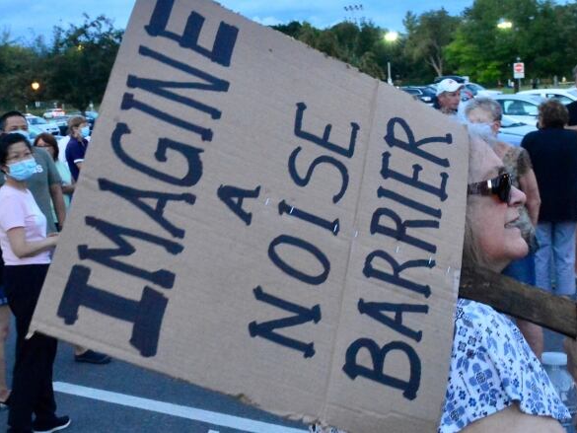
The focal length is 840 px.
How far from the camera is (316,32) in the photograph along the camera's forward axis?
16.6 feet

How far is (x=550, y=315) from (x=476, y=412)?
0.31 meters

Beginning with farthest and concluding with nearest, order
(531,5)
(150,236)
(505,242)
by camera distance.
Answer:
(531,5) → (505,242) → (150,236)

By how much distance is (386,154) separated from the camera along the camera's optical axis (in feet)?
5.94

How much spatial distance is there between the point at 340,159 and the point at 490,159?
0.46 m

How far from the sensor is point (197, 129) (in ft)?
5.48

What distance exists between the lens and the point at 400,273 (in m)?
1.74

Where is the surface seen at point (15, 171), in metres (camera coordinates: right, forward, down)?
(-1.51, 4.69, -0.25)

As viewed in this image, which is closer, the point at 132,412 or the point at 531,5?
the point at 132,412

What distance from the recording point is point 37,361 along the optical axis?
472cm

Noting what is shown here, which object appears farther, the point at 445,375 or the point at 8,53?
the point at 8,53

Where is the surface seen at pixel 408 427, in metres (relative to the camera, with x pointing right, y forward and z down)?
(0.24, 1.69, 0.43)

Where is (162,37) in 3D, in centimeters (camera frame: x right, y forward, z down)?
(-26, 171, -36)

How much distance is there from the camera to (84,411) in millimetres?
5417

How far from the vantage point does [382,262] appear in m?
1.73

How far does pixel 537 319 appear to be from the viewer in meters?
1.87

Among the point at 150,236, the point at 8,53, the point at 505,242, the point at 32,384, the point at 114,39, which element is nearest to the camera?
the point at 150,236

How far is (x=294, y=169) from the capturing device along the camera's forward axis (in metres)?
1.71

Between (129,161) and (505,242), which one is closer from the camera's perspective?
(129,161)

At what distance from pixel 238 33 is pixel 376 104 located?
0.33 metres

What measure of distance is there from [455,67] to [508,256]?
185 ft

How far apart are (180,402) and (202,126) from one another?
4051 mm

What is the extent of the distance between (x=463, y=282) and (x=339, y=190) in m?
0.36
